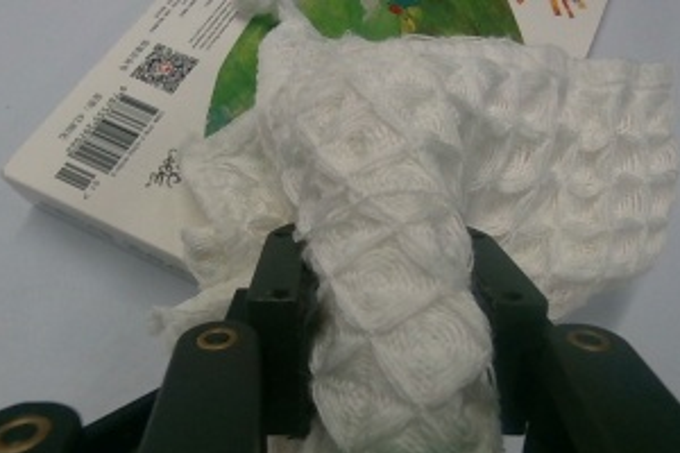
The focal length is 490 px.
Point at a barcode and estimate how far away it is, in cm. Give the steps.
Location: (105, 141)
Edge pixels: (87, 164), (140, 102)
Size in the image = √((140 - 87)² + (164 - 102)²) = 82 px
Physical size ≈ 2.3 cm
Depth = focal length × physical size / size in the image = 490 × 2.3 / 82 = 13.7 cm
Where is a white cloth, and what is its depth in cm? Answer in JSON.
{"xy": [409, 139], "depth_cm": 8.4}
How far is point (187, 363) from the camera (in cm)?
6.7
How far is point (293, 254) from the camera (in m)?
0.088
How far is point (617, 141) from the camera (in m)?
0.113
